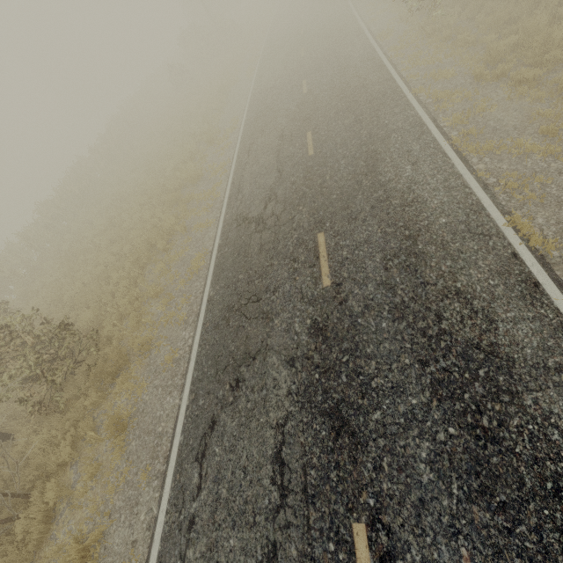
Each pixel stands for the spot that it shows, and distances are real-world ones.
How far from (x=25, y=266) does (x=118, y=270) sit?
9.26m

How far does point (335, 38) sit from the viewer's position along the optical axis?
16578 mm

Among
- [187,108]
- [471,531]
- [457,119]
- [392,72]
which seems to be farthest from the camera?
[187,108]

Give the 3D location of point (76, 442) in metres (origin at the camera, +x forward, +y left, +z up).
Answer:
(7.38, 5.36, -4.23)

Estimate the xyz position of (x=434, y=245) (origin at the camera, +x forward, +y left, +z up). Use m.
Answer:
(5.87, -3.18, 0.74)

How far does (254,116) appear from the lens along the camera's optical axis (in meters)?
14.9

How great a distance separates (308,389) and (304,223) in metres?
4.56

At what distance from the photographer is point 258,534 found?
428 cm

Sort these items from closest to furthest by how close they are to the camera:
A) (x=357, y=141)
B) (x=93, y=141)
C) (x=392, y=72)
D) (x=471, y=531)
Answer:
(x=471, y=531)
(x=357, y=141)
(x=392, y=72)
(x=93, y=141)

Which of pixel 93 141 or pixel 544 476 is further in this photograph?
pixel 93 141

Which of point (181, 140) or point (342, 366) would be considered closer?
point (342, 366)

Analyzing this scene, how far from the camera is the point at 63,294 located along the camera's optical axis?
39.9 ft

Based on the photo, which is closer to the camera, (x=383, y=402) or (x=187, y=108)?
(x=383, y=402)

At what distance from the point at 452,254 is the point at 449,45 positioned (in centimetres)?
1034

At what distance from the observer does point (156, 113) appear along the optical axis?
28.3 m

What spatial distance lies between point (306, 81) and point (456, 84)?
786 centimetres

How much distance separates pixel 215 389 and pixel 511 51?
13.4 meters

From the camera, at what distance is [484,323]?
4.65 metres

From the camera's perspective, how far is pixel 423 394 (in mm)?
4395

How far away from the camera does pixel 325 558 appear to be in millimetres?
3787
